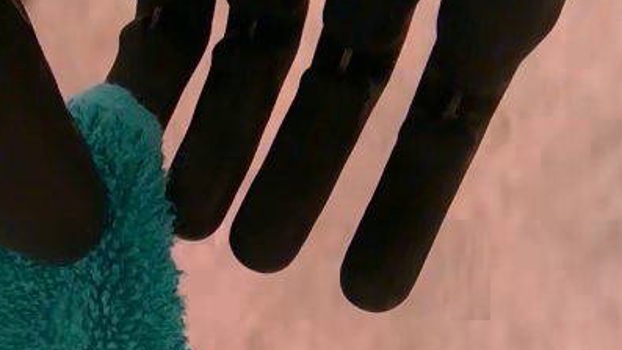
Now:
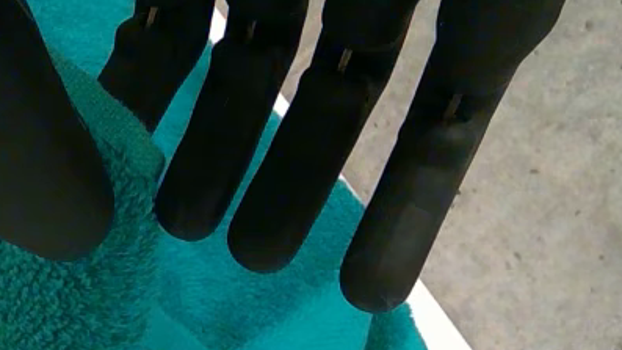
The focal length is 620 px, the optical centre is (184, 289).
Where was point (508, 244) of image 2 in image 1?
out of view
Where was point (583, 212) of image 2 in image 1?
out of view
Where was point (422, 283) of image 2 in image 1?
out of view
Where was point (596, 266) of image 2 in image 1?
out of view
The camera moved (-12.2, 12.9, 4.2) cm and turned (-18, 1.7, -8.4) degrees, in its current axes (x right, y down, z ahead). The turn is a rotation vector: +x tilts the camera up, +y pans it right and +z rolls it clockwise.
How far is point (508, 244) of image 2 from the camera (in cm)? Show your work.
Match in image 1: out of view, so can't triangulate
Depth by eye: about 57.9 cm
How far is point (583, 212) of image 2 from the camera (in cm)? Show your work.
Match in image 1: out of view, so can't triangulate
Depth by eye: about 54.5 cm
